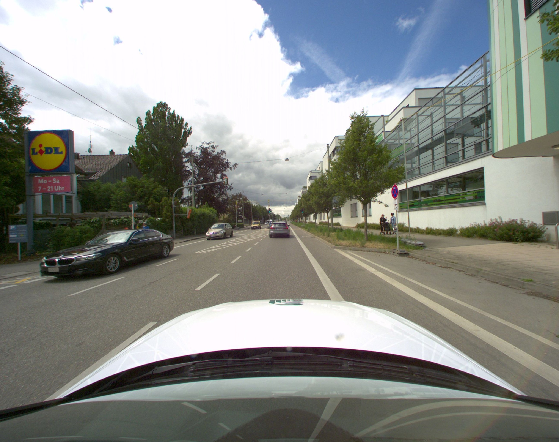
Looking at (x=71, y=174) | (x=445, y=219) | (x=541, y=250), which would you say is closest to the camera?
(x=541, y=250)

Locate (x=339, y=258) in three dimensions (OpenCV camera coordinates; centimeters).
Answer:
(224, 151, 832)

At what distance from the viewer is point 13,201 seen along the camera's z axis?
41.2 ft

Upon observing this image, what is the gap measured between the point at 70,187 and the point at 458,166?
24092mm

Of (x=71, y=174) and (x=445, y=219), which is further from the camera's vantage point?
(x=445, y=219)

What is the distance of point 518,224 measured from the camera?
8.97 metres

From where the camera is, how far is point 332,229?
964 inches

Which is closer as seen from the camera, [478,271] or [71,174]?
[478,271]

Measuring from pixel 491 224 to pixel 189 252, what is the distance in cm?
1523

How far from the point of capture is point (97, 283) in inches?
230

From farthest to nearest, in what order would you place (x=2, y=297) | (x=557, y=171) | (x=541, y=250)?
(x=557, y=171) > (x=541, y=250) > (x=2, y=297)

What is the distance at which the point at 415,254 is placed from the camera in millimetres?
8149

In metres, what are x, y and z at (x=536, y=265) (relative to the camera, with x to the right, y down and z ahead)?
(6.54, 1.16, 5.42)

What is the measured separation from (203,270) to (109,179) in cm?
2832

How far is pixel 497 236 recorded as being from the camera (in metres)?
9.65

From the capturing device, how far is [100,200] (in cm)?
2187

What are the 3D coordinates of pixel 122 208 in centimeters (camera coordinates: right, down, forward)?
(-1606, -108, 2093)

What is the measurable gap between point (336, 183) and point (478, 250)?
639cm

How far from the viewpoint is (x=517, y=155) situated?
8.73m

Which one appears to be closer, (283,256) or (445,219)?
(283,256)

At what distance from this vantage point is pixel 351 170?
11152mm

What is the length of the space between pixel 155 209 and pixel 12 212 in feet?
28.5

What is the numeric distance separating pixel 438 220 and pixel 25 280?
21912 millimetres
